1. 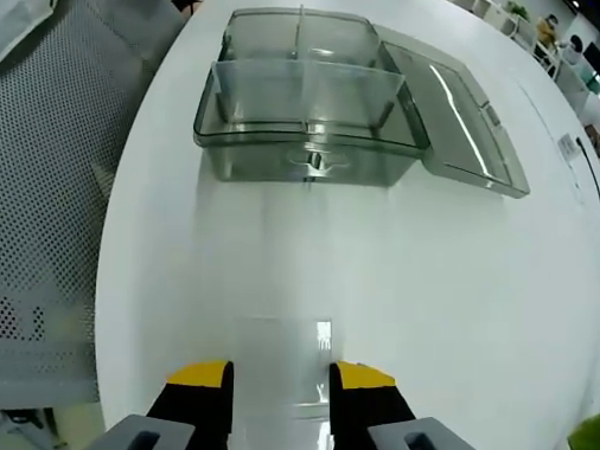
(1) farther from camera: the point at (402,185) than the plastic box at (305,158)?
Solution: Yes.
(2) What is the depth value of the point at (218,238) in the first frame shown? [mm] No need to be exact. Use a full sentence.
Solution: From where the picture was taken, the point at (218,238) in the first frame shown is about 135 millimetres away.
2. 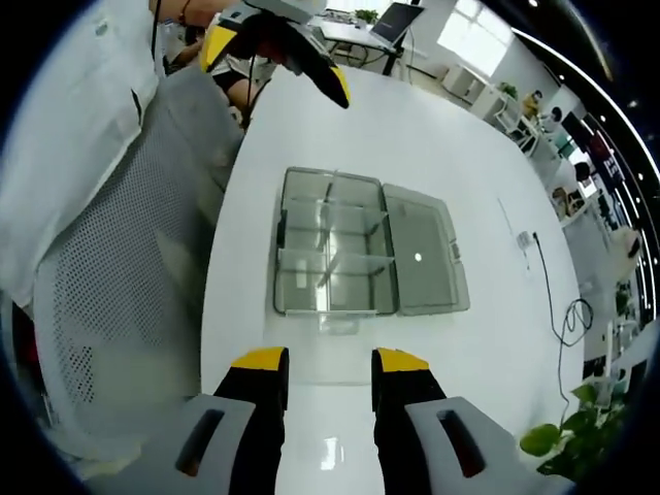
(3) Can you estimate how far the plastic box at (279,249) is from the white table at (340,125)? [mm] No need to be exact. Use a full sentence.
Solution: A straight line from the white table at (340,125) to the plastic box at (279,249) would be 308 millimetres long.
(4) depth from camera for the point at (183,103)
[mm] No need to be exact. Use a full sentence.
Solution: The picture puts the point at (183,103) at a depth of 183 millimetres.
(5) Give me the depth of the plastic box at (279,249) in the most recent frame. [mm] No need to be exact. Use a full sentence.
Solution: As far as I can tell, the plastic box at (279,249) in the most recent frame is 195 millimetres from the camera.
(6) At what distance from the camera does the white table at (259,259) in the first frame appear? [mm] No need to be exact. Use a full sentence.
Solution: The depth of the white table at (259,259) in the first frame is 133 millimetres.
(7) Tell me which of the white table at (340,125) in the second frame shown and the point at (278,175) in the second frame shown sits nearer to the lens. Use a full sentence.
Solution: Between the white table at (340,125) in the second frame shown and the point at (278,175) in the second frame shown, the one closer to the camera is the point at (278,175) in the second frame shown.
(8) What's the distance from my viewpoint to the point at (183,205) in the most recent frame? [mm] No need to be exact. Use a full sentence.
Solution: The distance from the camera to the point at (183,205) in the most recent frame is 214 millimetres.
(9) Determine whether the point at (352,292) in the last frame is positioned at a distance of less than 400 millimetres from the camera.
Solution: Yes.
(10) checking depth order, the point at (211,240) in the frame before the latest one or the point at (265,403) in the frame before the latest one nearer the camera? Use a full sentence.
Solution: When the point at (211,240) in the frame before the latest one and the point at (265,403) in the frame before the latest one are compared by distance to the camera, the closer is the point at (265,403) in the frame before the latest one.
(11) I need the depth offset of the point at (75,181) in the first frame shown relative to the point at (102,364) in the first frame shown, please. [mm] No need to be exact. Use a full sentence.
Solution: Behind the point at (102,364) in the first frame shown, at a greater camera distance, sits the point at (75,181) in the first frame shown, by 22 millimetres.
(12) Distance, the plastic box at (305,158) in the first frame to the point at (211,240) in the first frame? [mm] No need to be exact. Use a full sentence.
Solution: The direct distance between the plastic box at (305,158) in the first frame and the point at (211,240) in the first frame works out to 68 millimetres.
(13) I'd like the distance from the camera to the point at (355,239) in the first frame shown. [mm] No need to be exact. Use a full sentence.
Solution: The distance between the lens and the point at (355,239) in the first frame shown is 142 millimetres.
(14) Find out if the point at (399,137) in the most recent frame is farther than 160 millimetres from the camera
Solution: Yes.
